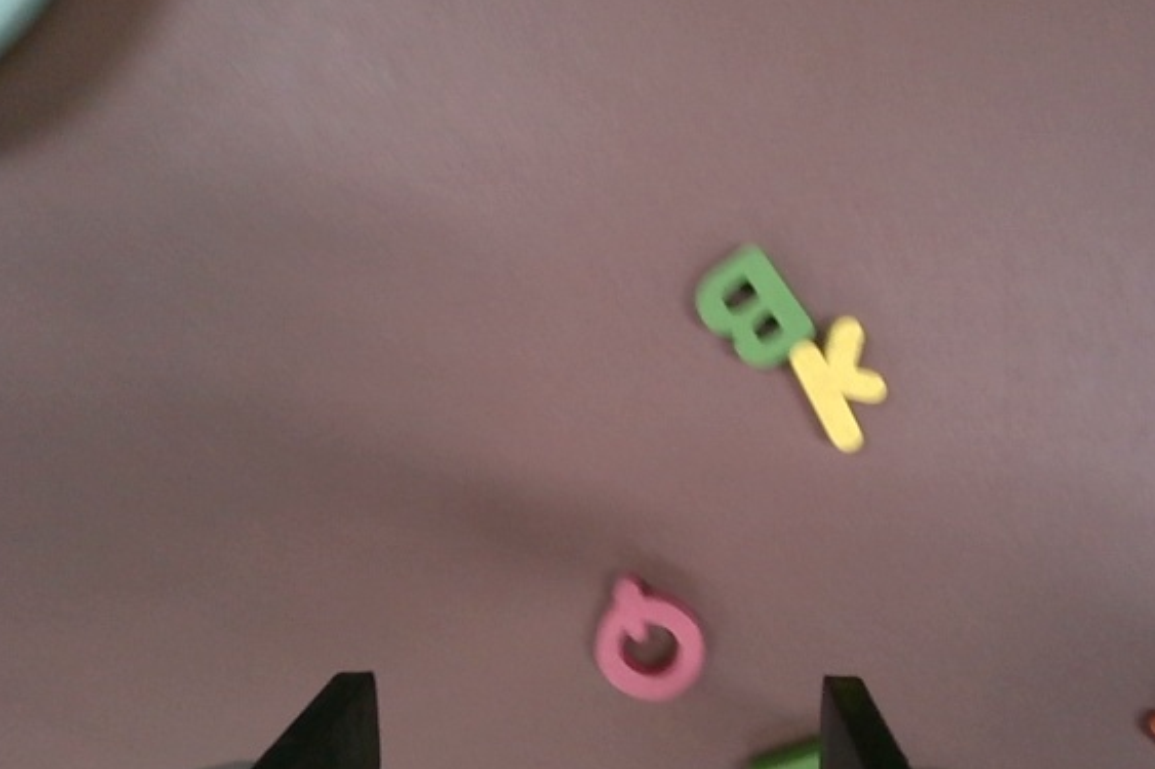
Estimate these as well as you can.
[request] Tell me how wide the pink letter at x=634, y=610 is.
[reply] About 3.4 cm.
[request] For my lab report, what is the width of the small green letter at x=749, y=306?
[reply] About 3.2 cm.
